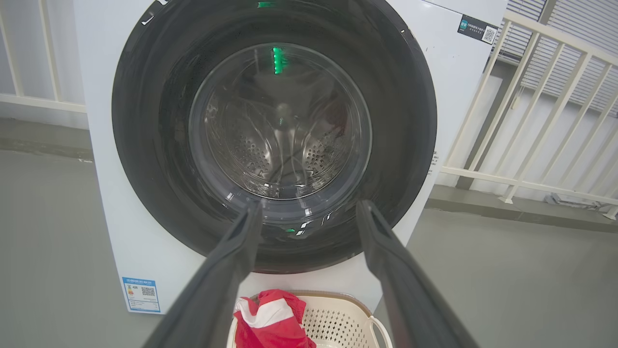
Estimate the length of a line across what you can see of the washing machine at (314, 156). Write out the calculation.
Physical size ~ 61.8 cm
Edges: (94, 156), (443, 156)
Size in pixels = 443 - 94 = 349 px
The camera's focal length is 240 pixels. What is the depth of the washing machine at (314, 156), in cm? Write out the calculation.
Depth = focal length * physical size / size in pixels = 240 * 61.8 / 349 = 42.5 cm
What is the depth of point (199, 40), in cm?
31.3
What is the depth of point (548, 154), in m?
1.64
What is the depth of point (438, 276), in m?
0.92
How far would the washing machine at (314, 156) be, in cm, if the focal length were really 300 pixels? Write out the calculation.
Depth = focal length * physical size / size in pixels = 300 * 61.8 / 349 = 53.1 cm
